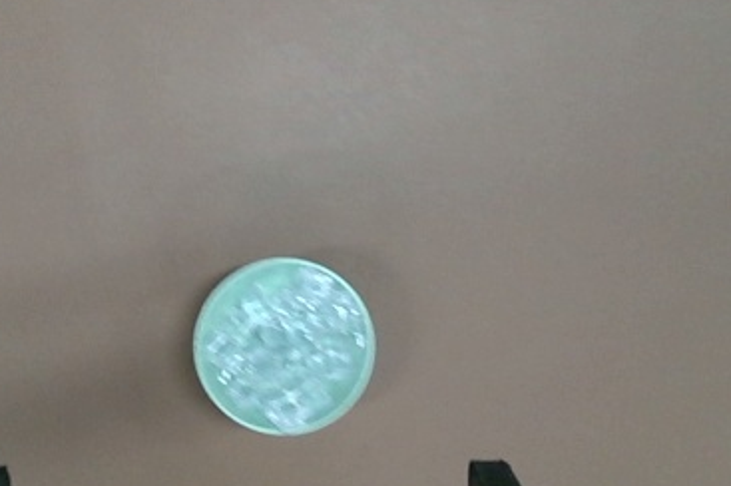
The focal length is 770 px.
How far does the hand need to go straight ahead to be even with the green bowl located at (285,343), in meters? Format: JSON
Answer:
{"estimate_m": 0.414}
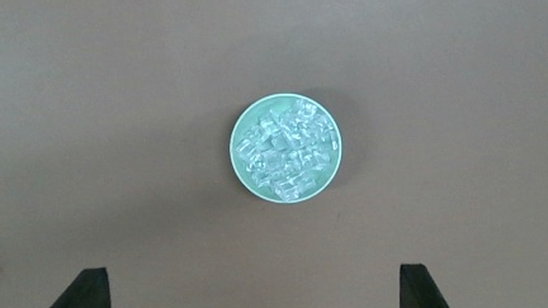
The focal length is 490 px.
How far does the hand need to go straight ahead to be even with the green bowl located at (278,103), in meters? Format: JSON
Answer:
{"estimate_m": 0.429}
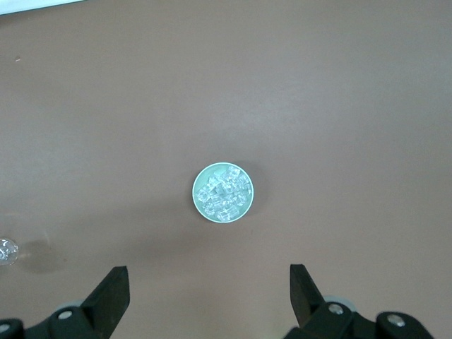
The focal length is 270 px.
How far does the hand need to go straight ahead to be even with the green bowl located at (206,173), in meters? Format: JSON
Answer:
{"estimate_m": 0.444}
